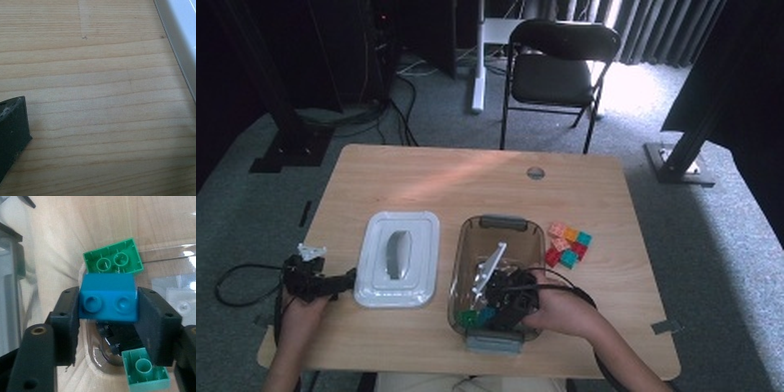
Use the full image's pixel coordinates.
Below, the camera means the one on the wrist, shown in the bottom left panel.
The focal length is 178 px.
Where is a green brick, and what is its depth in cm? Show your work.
Position in the image: (114, 257)
Opposite edges: (87, 270), (138, 253)
Size in the image = √((138 - 87)² + (270 - 253)²) = 54 px
True size ≈ 4.8 cm
Depth = focal length × true size / size in the image = 178 × 4.8 / 54 = 15.8 cm
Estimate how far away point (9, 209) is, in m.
0.077
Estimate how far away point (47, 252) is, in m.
0.198
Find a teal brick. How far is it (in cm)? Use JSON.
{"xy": [144, 367], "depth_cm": 14.3}
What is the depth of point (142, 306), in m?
0.093
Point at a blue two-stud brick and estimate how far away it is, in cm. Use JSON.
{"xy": [109, 303], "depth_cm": 9.8}
